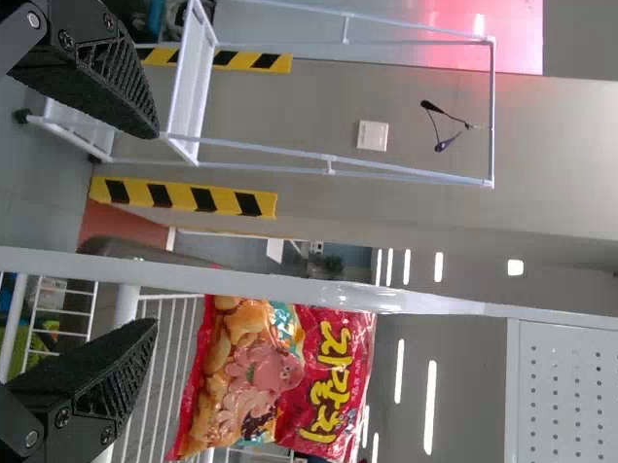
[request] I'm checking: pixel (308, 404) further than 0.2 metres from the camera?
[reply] Yes
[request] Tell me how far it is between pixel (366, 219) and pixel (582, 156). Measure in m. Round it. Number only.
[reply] 0.9
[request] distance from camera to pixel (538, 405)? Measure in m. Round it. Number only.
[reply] 0.4
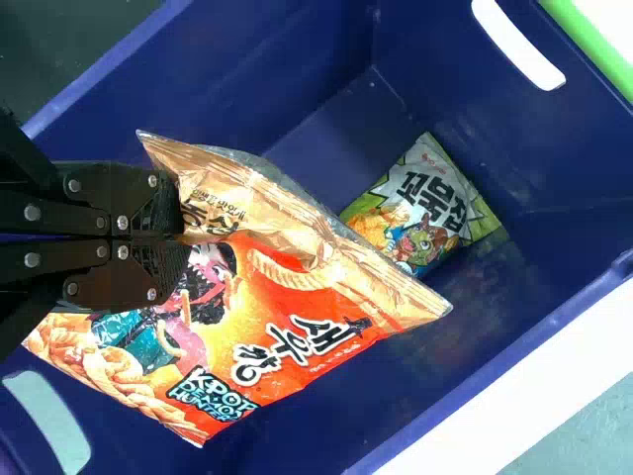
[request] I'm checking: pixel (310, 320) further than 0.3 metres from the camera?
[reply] No
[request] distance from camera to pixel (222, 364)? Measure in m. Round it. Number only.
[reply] 0.2
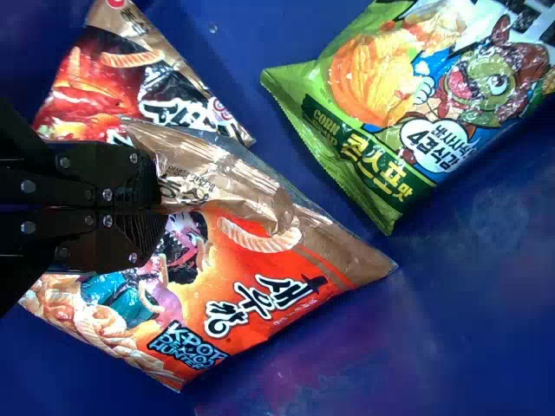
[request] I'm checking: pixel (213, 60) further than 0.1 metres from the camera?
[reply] Yes
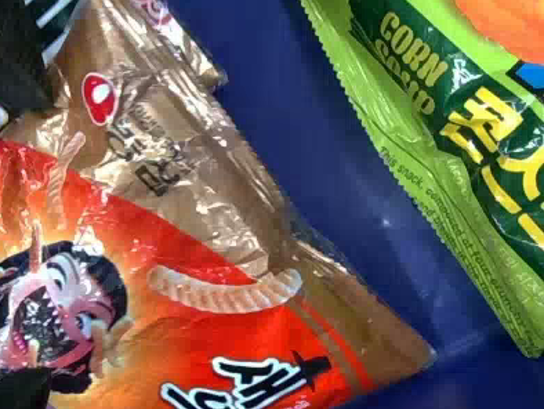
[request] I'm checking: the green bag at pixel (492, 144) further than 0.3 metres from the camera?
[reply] No
